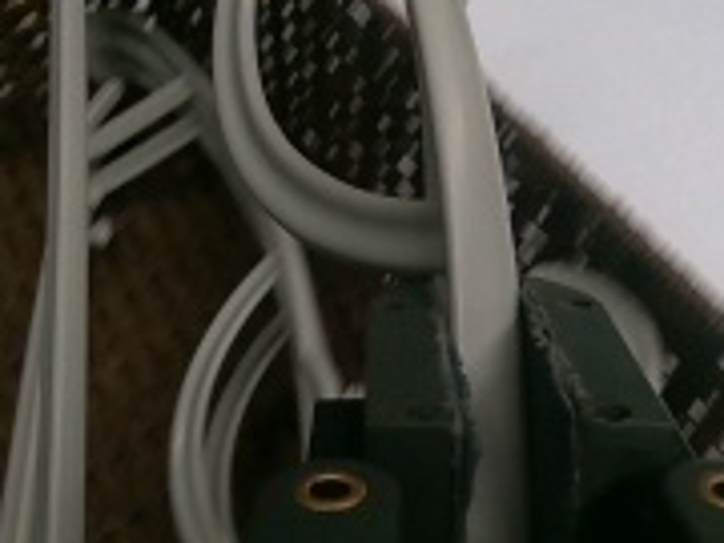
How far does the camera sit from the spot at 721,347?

It's 20.5 centimetres away.

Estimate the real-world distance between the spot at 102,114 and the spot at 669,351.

They're about 24.5 centimetres apart.

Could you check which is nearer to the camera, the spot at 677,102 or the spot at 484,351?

The spot at 484,351 is closer.

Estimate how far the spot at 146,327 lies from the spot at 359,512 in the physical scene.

Roughly 26.6 centimetres.

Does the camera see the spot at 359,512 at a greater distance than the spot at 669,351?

nope

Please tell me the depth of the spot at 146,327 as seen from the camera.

Estimated at 32.3 centimetres.

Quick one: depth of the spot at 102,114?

Looks like 35.9 centimetres.

